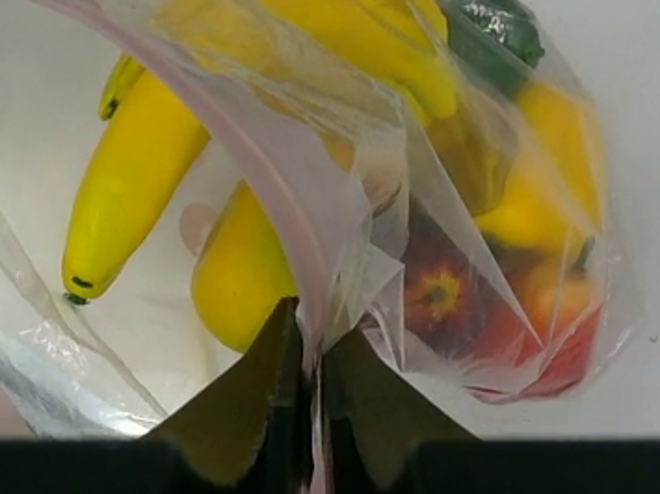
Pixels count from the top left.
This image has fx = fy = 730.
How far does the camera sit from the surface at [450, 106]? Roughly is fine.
0.27 m

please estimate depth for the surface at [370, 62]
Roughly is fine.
0.25 m

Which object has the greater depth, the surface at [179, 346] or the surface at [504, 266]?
The surface at [179, 346]

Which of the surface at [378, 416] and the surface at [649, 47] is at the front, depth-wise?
The surface at [378, 416]

